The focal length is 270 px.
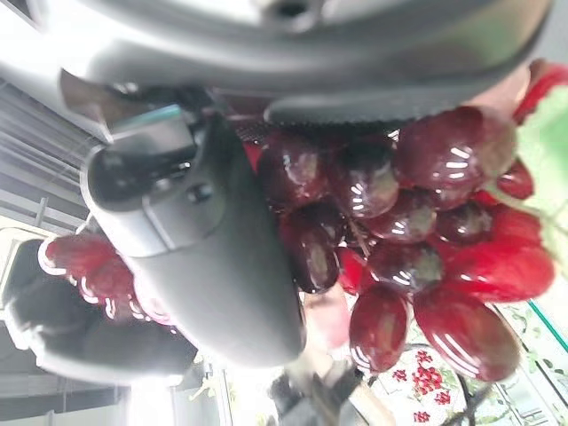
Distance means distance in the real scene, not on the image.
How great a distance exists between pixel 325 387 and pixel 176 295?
0.357 feet

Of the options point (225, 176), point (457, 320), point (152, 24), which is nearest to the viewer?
point (152, 24)

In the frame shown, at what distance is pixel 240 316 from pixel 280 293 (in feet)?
0.042

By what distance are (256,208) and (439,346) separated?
2.92 inches

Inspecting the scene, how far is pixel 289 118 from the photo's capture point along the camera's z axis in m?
0.062

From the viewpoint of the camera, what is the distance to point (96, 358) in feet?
0.416

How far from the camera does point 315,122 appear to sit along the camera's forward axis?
0.063 m

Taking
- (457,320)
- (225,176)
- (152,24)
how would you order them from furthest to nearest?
(457,320) → (225,176) → (152,24)

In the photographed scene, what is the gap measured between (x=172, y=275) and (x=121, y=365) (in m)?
0.106

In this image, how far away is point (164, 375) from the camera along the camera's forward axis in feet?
0.477

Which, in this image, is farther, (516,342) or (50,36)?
(516,342)

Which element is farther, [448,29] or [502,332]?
[502,332]

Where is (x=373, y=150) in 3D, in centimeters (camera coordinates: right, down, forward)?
(2.5, -2.0, 7.5)

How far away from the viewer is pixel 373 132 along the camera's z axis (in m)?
0.077

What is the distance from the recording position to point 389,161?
0.246 ft

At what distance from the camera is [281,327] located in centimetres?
8.3

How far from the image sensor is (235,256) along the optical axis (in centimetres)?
6.6

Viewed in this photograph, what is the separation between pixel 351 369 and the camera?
0.150 m

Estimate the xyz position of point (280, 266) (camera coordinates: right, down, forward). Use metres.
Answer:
(-0.001, 0.013, 0.077)

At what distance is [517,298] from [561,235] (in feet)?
0.088

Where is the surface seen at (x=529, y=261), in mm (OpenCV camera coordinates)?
(78, 13, 85)

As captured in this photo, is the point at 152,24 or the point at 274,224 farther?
the point at 274,224

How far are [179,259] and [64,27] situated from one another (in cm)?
4.4
